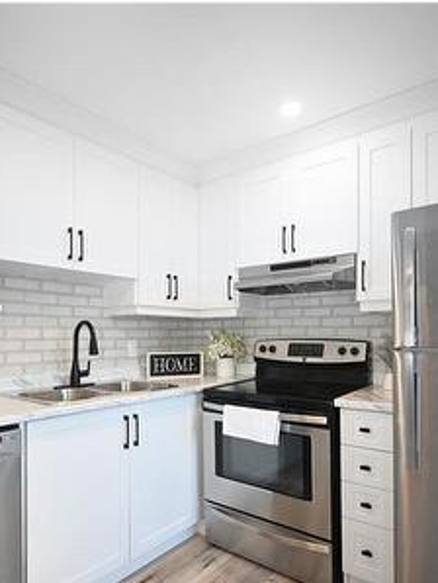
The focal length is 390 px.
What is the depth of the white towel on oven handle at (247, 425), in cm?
203.9
